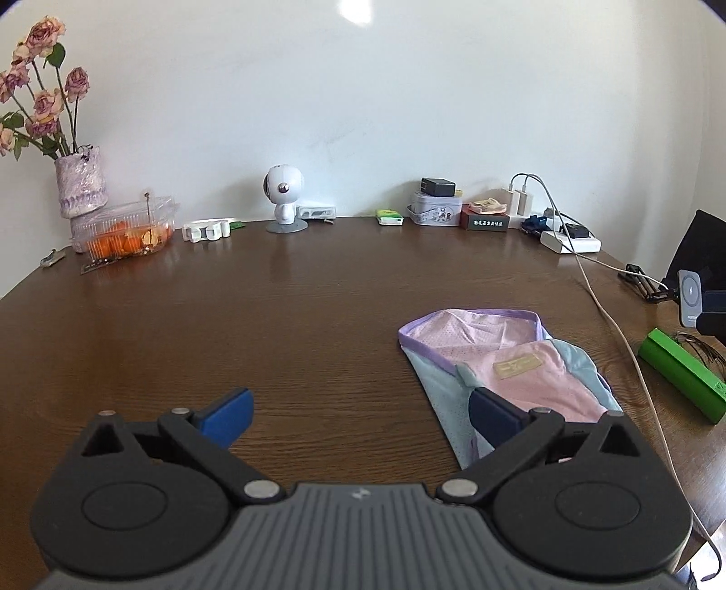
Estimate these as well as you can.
**Question:** What's the camera's distance to the brown table near (x=272, y=317) (m)? Return JSON.
**Answer:** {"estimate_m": 0.384}

**Question:** what is distance of the spot at (x=487, y=267) to the camera
Measure in m. Return JSON.
**Answer:** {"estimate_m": 0.521}

**Question:** The spot at (x=459, y=369) closer than the spot at (x=380, y=89)? Return JSON.
**Answer:** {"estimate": true}

**Question:** Who's farther from the camera here, the spot at (x=473, y=365) or the spot at (x=281, y=233)? Return JSON.
**Answer:** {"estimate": "spot at (x=281, y=233)"}

**Question:** What's the camera depth reading for the spot at (x=572, y=189) (m)? Return JSON.
**Answer:** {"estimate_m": 0.754}

